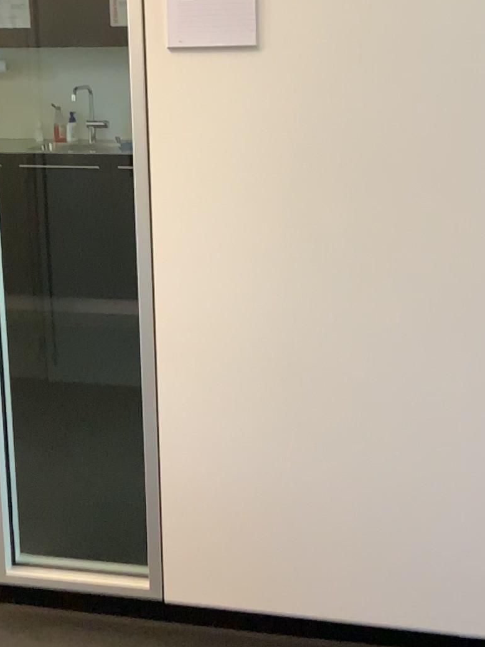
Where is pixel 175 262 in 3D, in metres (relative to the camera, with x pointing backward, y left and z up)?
(-2.41, 0.16, 0.15)

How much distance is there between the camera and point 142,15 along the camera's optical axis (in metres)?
2.24

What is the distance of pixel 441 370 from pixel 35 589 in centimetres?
125

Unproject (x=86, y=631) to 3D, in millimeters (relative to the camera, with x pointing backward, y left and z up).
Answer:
(-2641, 402, -791)

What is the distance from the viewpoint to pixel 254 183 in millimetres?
2310

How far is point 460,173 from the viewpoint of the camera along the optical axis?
2208 millimetres

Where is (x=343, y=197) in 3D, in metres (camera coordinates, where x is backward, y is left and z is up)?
(-2.27, -0.23, 0.29)

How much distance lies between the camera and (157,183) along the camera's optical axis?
2353 mm

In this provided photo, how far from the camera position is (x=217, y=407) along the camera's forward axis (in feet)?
8.18

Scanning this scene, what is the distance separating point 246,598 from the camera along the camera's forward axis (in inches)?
104

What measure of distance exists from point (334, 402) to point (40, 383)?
227 cm

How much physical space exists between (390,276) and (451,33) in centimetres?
56

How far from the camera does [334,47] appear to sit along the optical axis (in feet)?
7.14

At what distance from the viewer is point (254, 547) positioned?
2.59 metres

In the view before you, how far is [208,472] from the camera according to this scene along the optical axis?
8.38 feet
